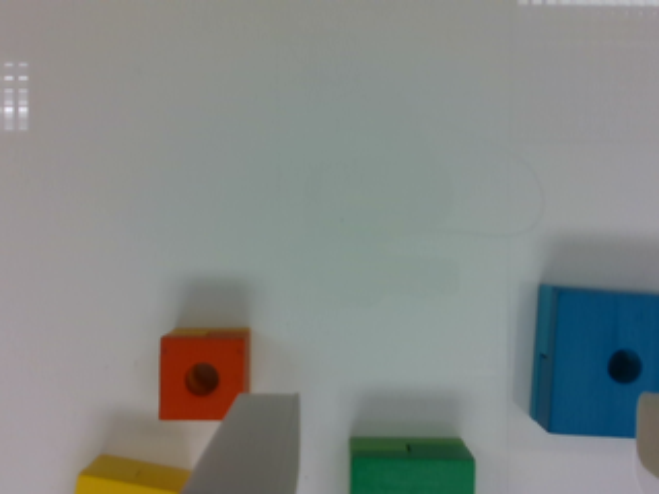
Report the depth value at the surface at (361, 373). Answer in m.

About 0.333m

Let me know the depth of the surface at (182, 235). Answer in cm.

About 33.0cm

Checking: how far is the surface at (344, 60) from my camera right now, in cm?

About 32.7cm

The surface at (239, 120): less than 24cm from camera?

No

